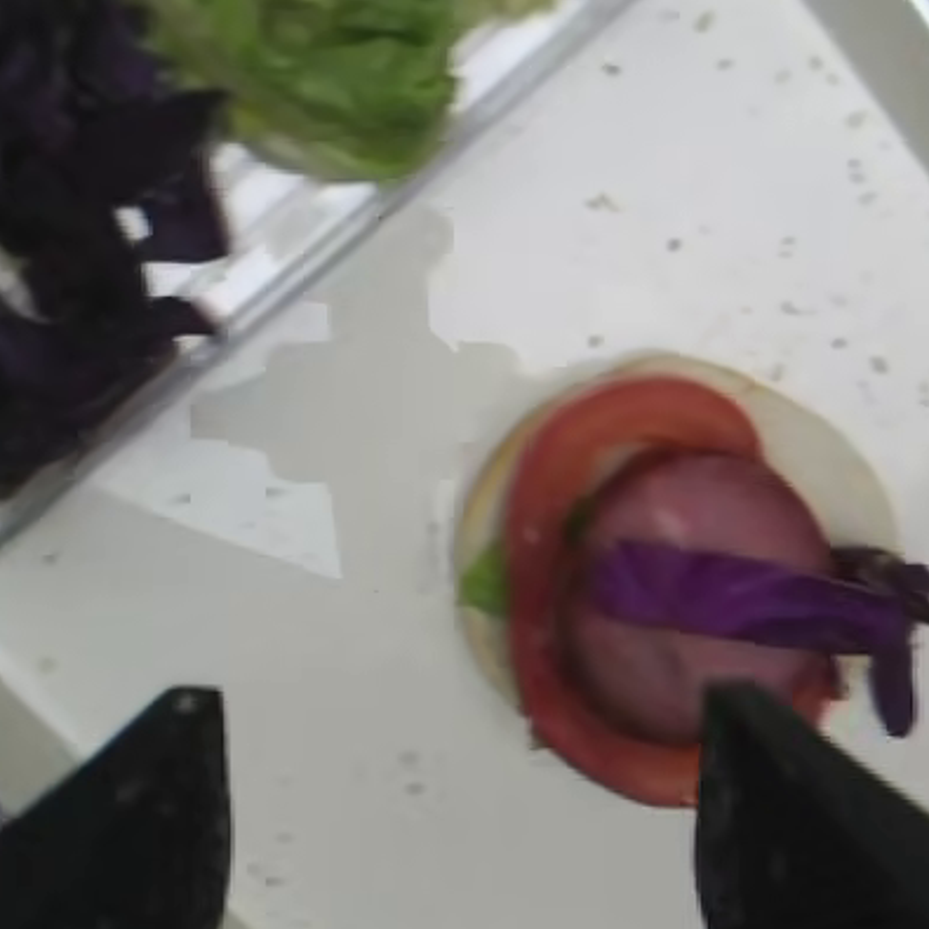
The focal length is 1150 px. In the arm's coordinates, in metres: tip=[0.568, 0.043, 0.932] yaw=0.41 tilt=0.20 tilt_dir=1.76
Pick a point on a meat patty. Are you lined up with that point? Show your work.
Meat patty: at (650, 659)
Spot straight below the gripper: (426, 515)
Offset right in the picture ≈ 0.045 m
Offset up in the picture ≈ -0.023 m
Picture right, in the arm's axes = (cos(yaw), sin(yaw)) = (cos(0.41), sin(0.41)) = (0.917, 0.399)
Picture up, in the arm's axes = (-sin(yaw), cos(yaw)) = (-0.399, 0.917)
Move = offset right × picture right + offset up × picture up = 0.045 × (0.917, 0.399) + (-0.023) × (-0.399, 0.917) = (0.050, -0.003) m
Goal = tip + move = (0.568, 0.043) + (0.050, -0.003) = (0.618, 0.040) m
Length of the move = √(0.050² + (-0.003)²) = 0.050 m
Lined up (within 0.02 m)? 0.050 ≥ 0.02, so no
